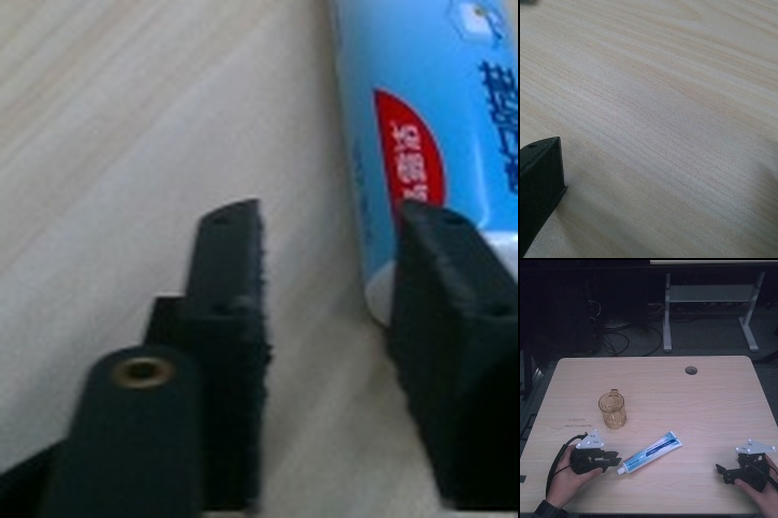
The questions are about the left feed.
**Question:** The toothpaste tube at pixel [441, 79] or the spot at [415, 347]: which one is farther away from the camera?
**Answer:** Probably the toothpaste tube at pixel [441, 79].

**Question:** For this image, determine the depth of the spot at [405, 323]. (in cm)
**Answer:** Around 9.4 cm.

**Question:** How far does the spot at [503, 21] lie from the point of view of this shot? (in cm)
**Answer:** That's 14.3 cm.

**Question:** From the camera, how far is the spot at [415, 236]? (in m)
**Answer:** 0.091 m or so.

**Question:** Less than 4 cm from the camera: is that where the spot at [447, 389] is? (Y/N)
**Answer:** N

